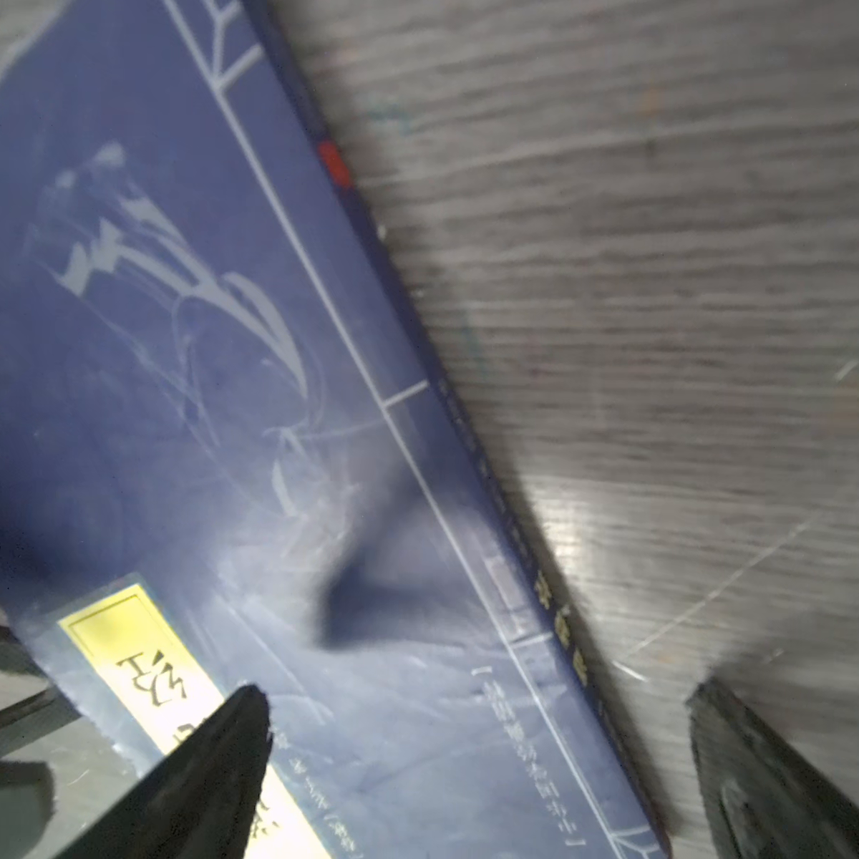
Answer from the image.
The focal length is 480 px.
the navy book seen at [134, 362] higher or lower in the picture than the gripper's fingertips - higher
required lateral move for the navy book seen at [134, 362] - left
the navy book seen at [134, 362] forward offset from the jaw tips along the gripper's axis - 2.1 centimeters
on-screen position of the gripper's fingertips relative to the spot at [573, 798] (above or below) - above
